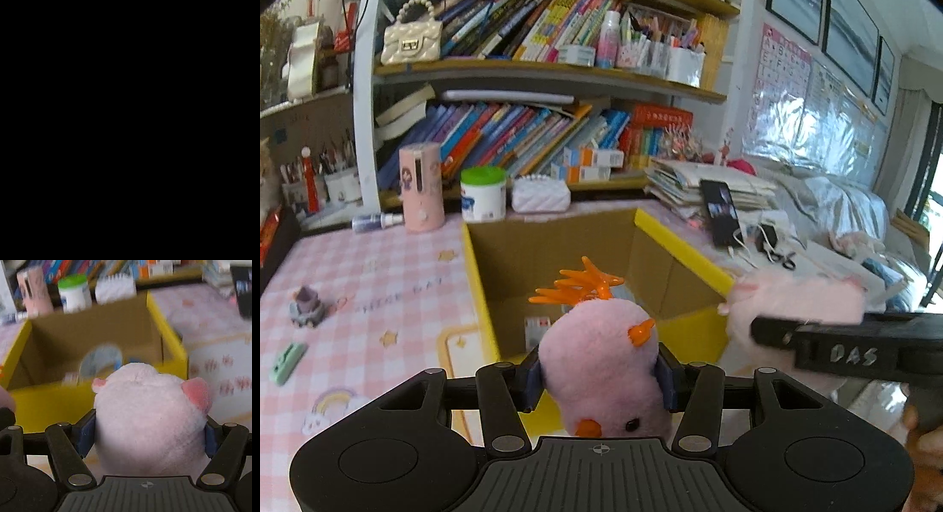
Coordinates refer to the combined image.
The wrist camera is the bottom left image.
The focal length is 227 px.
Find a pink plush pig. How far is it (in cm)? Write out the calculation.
Location: (151, 416)
Edges: (96, 417), (206, 423)
Size in the image = sqrt((206 - 96)^2 + (423 - 417)^2) = 110 px
Actual size ≈ 5.5 cm
Distance from the camera = focal length * actual size / size in the image = 227 * 5.5 / 110 = 11.3 cm
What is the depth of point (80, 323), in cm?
41.2
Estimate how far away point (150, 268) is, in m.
0.725
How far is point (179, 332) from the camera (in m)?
0.508
